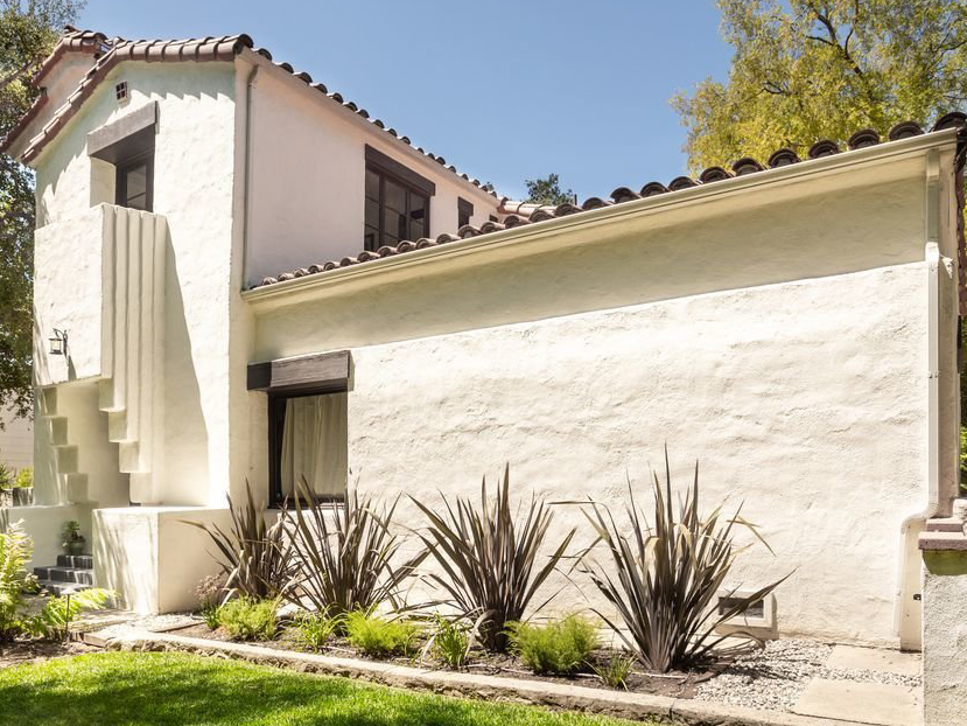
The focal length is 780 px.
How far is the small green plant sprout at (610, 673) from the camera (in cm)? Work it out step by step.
Edge pixels: (592, 667), (632, 667)
Actual size ≈ 24.2 cm
Size in the image = 632 - 592 = 40 px
Depth = focal length · actual size / size in the image = 780 · 24.2 / 40 = 471.9 cm
